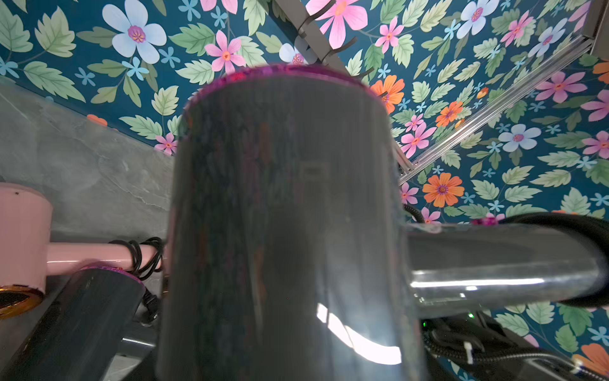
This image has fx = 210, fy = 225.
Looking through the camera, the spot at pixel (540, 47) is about 58.5 centimeters away.
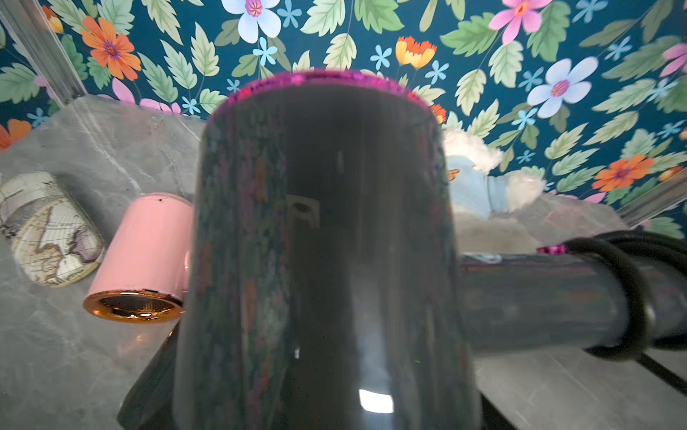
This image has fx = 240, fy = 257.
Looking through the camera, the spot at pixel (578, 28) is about 33.8 centimeters away.
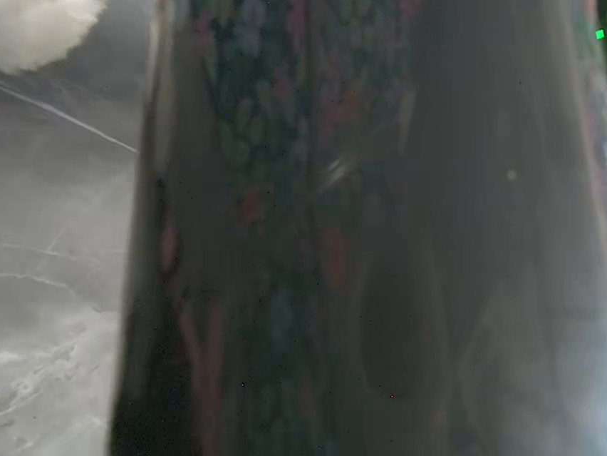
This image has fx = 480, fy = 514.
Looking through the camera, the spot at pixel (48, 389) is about 28.9 centimeters away.
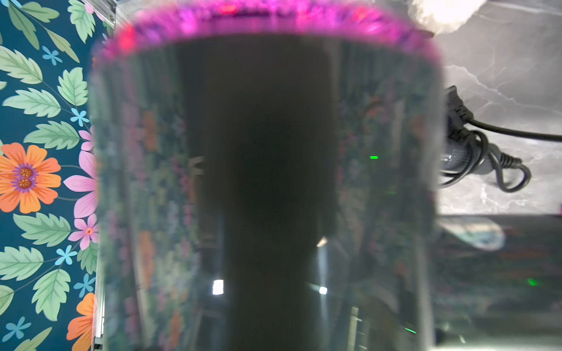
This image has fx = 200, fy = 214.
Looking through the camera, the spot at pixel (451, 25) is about 24.2 centimeters away.
